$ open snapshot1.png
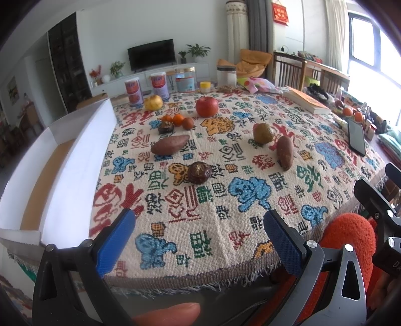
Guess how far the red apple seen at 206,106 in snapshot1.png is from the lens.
about 40.3 cm
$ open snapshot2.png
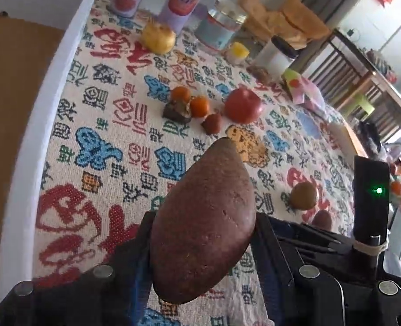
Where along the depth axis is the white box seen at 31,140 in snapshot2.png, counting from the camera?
about 15.4 cm
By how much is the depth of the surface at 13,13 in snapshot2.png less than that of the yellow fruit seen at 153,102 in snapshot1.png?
16.1 cm
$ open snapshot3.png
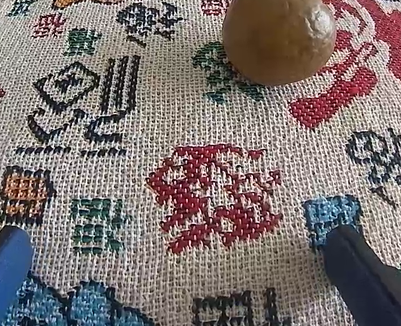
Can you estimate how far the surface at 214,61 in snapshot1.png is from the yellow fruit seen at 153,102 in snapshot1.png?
about 271.2 cm
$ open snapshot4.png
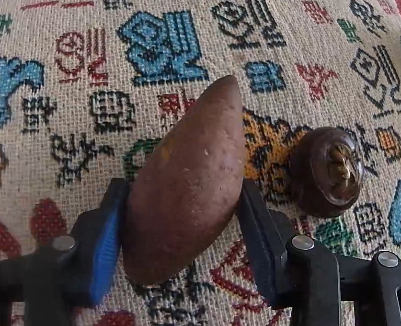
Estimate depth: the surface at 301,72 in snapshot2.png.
about 247.0 cm
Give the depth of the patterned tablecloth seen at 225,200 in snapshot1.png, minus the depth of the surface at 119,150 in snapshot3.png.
10.4 cm
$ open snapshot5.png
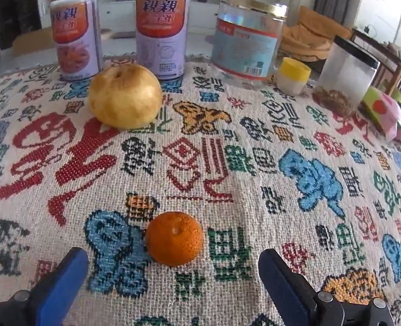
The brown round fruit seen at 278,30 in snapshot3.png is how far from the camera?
about 11.9 cm
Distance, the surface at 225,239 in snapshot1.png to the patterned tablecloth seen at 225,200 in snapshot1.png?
about 6.4 cm
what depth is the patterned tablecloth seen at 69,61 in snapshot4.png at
about 13.6 cm
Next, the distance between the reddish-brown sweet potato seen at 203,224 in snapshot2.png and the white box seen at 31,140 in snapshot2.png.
about 13.1 cm
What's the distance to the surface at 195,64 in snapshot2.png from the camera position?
about 54.1 cm
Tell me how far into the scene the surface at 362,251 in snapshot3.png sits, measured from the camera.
about 9.0 cm
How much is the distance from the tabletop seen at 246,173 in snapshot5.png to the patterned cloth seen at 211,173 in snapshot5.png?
about 2.9 cm
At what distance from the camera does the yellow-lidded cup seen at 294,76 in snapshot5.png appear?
about 27.4 cm
